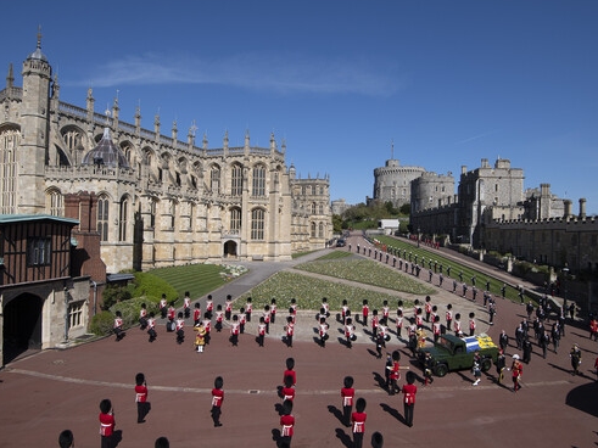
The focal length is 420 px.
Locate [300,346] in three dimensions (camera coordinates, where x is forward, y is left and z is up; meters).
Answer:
(20.88, -0.06, -6.13)

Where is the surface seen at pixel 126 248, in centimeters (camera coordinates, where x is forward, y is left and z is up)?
(3460, 1445, -209)

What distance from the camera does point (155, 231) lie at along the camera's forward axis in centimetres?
4421

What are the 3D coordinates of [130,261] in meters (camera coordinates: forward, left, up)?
(35.04, 14.22, -3.15)

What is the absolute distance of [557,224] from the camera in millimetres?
44591

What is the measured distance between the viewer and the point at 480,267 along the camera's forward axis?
4673cm

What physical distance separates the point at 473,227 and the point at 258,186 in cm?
3314

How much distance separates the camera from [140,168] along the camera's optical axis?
149 feet

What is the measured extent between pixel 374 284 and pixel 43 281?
25896 mm

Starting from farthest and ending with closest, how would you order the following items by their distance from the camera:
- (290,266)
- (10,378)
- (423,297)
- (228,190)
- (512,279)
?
1. (228,190)
2. (290,266)
3. (512,279)
4. (423,297)
5. (10,378)

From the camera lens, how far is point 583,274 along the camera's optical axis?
3600cm

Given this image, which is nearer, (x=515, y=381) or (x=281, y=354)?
(x=515, y=381)

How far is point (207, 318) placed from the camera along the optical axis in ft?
67.9

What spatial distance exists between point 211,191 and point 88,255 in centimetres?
3427

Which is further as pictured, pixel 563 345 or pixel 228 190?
pixel 228 190

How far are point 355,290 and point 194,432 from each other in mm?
23931

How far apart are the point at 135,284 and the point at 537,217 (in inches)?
1876

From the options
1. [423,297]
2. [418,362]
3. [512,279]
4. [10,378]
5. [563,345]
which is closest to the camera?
[10,378]

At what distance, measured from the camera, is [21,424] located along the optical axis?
1199cm

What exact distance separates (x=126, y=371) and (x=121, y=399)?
2.81 meters

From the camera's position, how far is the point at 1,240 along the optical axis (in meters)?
16.8

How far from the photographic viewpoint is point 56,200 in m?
34.8

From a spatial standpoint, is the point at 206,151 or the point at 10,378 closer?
the point at 10,378
